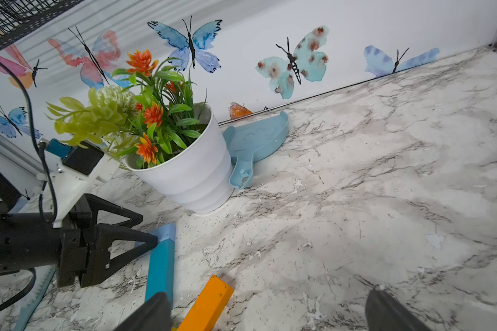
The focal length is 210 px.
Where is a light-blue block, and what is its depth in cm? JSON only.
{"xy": [159, 282], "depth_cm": 26.6}
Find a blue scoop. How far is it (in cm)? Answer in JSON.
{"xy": [253, 141], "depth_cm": 40.9}
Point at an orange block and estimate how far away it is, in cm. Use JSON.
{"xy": [197, 325], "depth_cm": 22.1}
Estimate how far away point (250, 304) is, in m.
0.231
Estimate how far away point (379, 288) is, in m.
0.200
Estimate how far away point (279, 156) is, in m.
0.363
